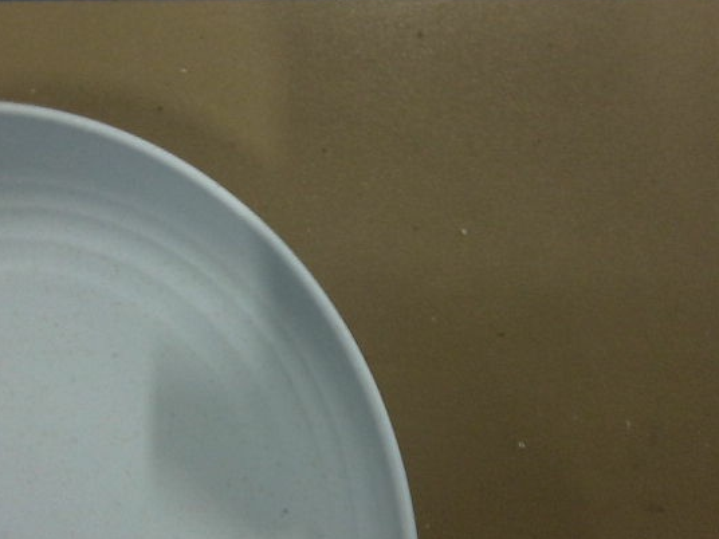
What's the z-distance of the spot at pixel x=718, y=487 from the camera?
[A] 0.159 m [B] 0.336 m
A
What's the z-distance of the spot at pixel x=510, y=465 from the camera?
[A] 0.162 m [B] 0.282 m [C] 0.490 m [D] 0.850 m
A
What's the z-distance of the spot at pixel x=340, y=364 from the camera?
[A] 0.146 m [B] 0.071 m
A
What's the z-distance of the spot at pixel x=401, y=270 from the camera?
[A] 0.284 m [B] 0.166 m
B
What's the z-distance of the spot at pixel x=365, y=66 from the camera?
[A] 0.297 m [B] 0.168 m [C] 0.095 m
B
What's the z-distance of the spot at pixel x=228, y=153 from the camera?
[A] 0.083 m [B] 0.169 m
B
